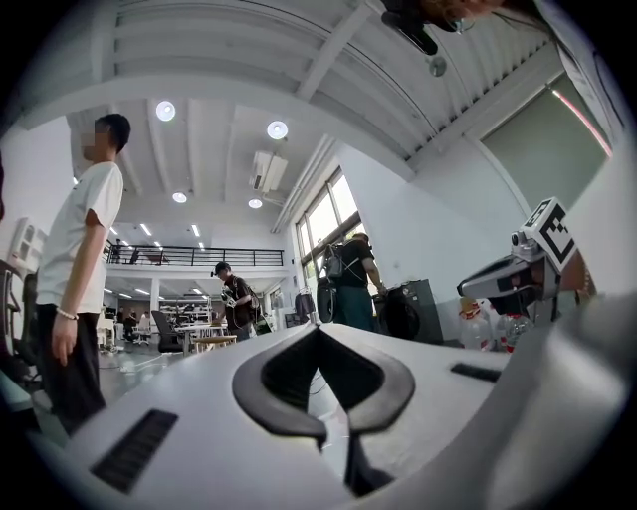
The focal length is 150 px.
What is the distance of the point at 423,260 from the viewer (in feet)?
6.521

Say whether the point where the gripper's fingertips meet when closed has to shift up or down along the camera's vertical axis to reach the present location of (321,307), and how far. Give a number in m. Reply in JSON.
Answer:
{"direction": "down", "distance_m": 0.505}

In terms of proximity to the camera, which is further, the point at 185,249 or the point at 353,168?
the point at 185,249

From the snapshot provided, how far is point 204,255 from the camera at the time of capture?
5342 mm

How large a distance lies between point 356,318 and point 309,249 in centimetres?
470.9

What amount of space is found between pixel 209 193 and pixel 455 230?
25.680 feet

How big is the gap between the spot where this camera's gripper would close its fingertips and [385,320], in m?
1.930

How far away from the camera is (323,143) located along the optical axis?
3.839m

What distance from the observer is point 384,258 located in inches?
101.75

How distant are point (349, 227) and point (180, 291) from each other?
7056 millimetres

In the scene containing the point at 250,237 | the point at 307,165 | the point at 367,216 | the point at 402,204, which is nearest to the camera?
the point at 402,204

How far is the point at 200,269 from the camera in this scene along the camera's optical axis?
184.76 inches

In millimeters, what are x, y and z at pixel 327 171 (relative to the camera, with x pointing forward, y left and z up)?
(4597, -343, 2685)

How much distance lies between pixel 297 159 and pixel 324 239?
10.192 feet

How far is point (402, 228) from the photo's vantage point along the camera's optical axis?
7.503 feet

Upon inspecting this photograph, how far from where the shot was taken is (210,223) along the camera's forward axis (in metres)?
5.874

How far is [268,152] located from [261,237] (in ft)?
12.924

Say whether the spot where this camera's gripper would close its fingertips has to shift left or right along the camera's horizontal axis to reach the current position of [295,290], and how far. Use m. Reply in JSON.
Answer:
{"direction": "left", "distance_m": 0.958}

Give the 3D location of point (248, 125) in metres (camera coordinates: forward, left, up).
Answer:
(3.404, 2.043, 3.790)

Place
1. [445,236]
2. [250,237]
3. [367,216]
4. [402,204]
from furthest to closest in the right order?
[250,237] → [367,216] → [402,204] → [445,236]

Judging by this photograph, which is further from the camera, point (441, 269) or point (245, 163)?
point (245, 163)

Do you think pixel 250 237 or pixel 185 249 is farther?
pixel 250 237

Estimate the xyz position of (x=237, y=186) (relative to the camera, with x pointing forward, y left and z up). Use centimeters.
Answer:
(544.5, 328.3, 272.2)

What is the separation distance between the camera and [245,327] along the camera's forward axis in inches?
67.95

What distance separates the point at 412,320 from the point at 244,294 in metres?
2.060

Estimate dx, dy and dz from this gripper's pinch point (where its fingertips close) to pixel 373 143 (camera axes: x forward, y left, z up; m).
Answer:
(1.346, -0.642, 1.319)

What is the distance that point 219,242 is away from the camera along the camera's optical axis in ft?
19.214
